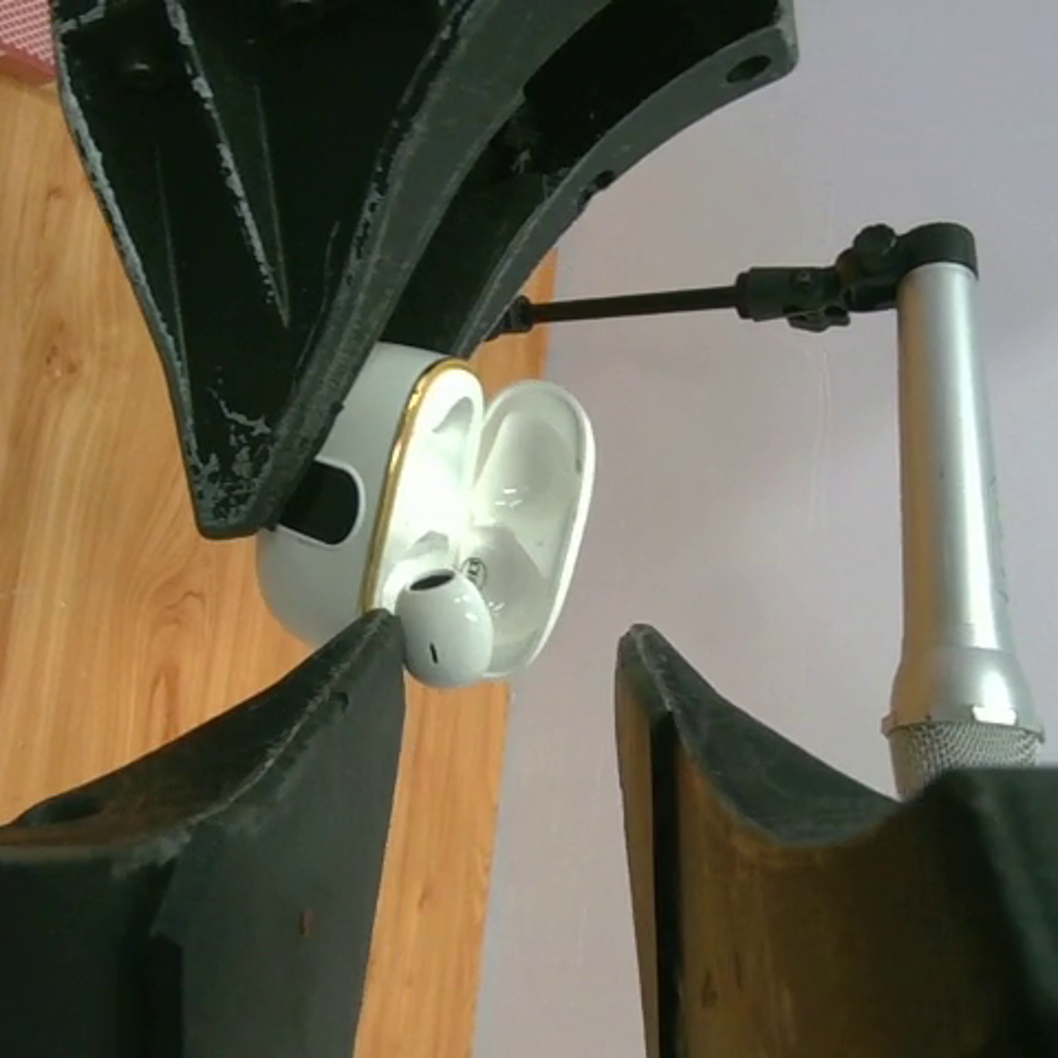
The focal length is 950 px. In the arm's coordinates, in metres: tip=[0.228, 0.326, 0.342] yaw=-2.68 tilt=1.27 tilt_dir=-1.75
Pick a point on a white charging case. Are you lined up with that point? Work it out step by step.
White charging case: at (446, 486)
Going straight down, the gripper lands at: (487, 637)
Error right in the image ≈ -0.004 m
Error up in the image ≈ 0.023 m
Image right, in the arm's axes = (cos(yaw), sin(yaw)) = (cos(-2.68), sin(-2.68)) = (-0.895, -0.445)
Image up, in the arm's axes = (-sin(yaw), cos(yaw)) = (0.445, -0.895)
Move = error right × image right + error up × image up = -0.004 × (-0.895, -0.445) + 0.023 × (0.445, -0.895) = (0.014, -0.019) m
Target = tip + move = (0.228, 0.326) + (0.014, -0.019) = (0.242, 0.307) m
Length of the move = √(0.014² + (-0.019)²) = 0.024 m
Lined up (within 0.02 m)? 0.024 ≥ 0.02, so no
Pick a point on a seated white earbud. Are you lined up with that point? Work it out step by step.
Seated white earbud: at (446, 618)
Going straight down, the gripper lands at: (487, 637)
Error right in the image ≈ -0.006 m
Error up in the image ≈ 0.003 m
Image right, in the arm's axes = (cos(yaw), sin(yaw)) = (cos(-2.68), sin(-2.68)) = (-0.895, -0.445)
Image up, in the arm's axes = (-sin(yaw), cos(yaw)) = (0.445, -0.895)
Move = error right × image right + error up × image up = -0.006 × (-0.895, -0.445) + 0.003 × (0.445, -0.895) = (0.007, 0.000) m
Target = tip + move = (0.228, 0.326) + (0.007, 0.000) = (0.235, 0.326) m
Length of the move = √(0.007² + 0.000²) = 0.007 m
Lined up (within 0.02 m)? 0.007 < 0.02, so yes
